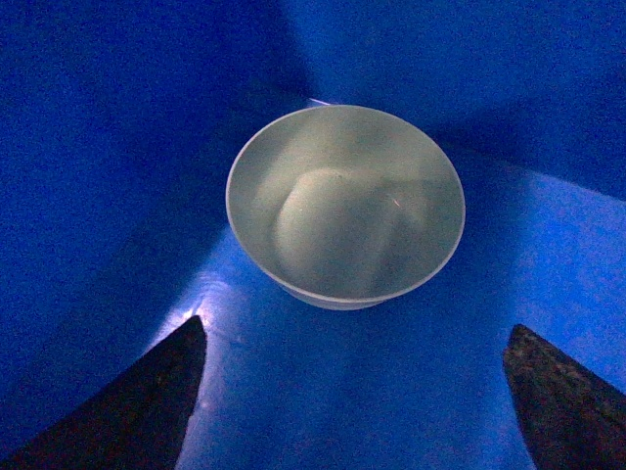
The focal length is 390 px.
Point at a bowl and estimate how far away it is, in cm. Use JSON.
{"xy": [346, 201], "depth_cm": 25.5}
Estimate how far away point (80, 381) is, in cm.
19.7
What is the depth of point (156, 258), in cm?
23.0
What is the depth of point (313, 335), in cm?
21.1
